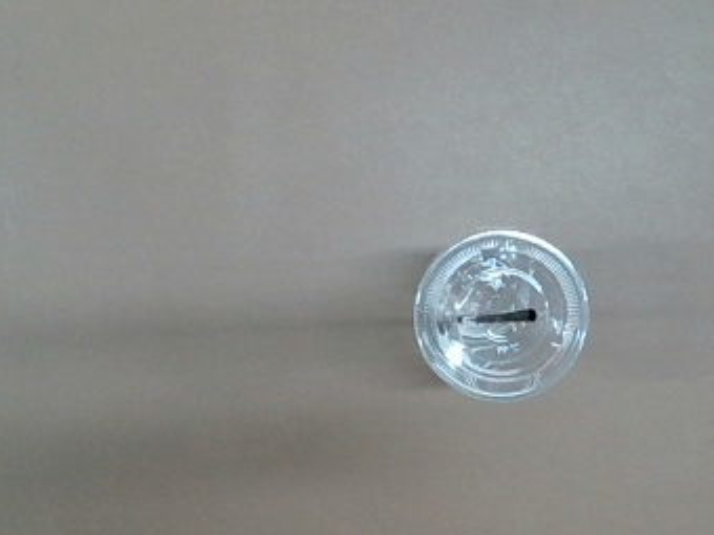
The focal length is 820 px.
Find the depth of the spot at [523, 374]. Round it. Its depth is about 45 centimeters.
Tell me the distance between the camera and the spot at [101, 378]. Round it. 62 centimeters, roughly.
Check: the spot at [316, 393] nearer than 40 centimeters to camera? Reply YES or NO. NO
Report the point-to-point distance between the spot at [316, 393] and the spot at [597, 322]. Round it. The distance is about 21 centimeters.
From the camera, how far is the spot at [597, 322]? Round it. Depth: 59 centimeters.
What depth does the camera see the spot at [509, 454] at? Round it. That's 60 centimeters.
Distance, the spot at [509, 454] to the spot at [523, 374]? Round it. The distance is about 16 centimeters.
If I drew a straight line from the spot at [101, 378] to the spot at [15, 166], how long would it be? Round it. The distance is about 17 centimeters.
